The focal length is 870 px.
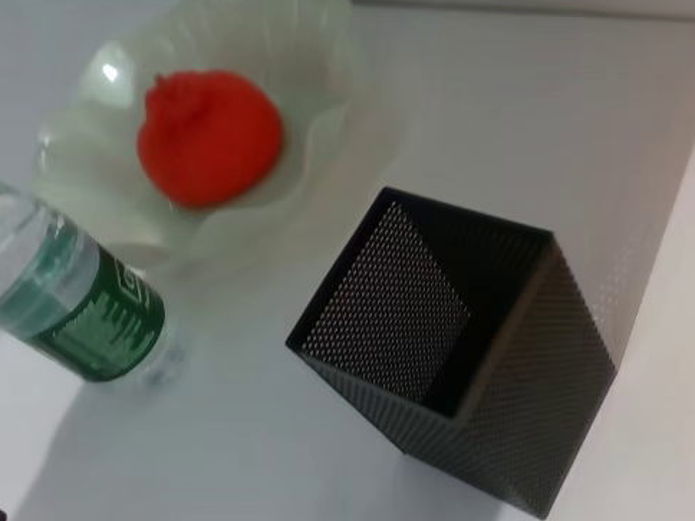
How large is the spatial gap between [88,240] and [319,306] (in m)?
0.152

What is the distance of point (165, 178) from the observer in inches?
19.81

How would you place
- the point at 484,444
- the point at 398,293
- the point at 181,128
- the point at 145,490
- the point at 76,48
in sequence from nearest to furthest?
the point at 484,444
the point at 398,293
the point at 145,490
the point at 181,128
the point at 76,48

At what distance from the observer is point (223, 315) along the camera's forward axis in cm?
47.1

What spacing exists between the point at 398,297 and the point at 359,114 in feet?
0.655

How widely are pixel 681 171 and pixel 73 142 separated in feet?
1.148

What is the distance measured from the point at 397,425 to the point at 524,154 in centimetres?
18.3

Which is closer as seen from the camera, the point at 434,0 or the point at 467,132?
the point at 467,132

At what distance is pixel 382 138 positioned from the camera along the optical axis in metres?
0.494

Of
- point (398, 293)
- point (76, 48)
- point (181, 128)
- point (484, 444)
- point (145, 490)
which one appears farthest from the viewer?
point (76, 48)

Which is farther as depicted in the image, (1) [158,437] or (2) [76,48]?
(2) [76,48]

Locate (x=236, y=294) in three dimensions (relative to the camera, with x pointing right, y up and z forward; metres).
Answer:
(-0.061, -0.019, 0.475)

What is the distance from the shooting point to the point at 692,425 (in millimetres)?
334

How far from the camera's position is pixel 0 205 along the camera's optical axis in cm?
37.5

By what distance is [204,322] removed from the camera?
1.554 feet

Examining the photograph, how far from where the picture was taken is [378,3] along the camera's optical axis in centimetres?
56.6

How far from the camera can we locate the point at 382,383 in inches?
13.85

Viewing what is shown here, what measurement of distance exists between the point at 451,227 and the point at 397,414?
2.77 inches

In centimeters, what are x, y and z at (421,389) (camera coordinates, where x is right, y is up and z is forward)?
(3.2, -5.6, 37.5)

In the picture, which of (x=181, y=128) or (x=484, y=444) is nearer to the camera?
(x=484, y=444)

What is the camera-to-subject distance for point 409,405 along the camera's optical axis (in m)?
0.270

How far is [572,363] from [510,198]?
134 millimetres

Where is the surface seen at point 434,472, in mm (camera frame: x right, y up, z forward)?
(37, -90, 368)
